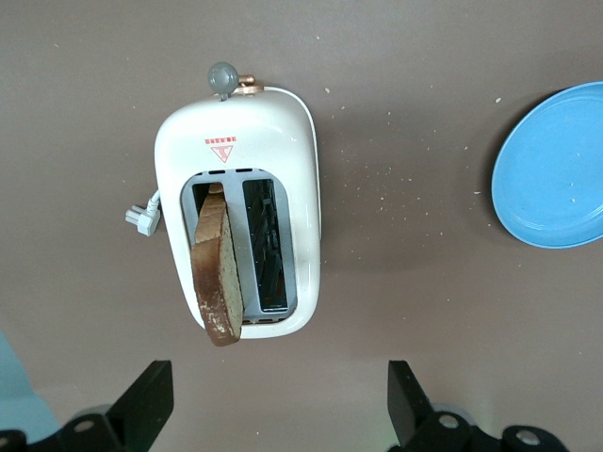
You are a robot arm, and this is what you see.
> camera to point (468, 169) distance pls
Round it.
45 cm.
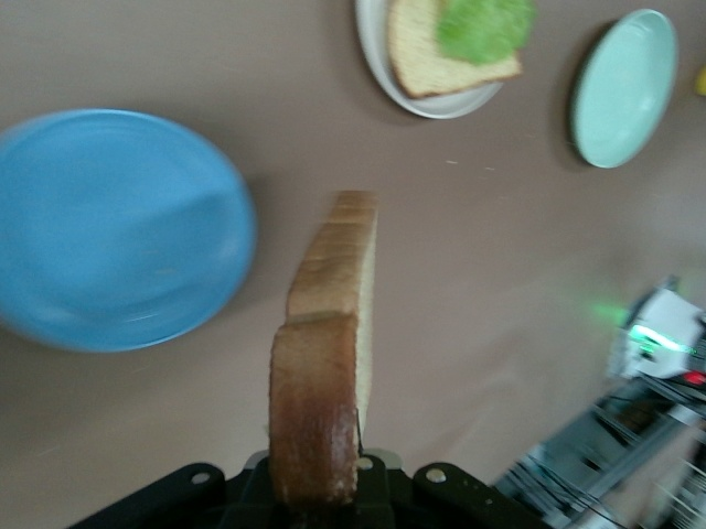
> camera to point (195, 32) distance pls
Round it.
33 cm.
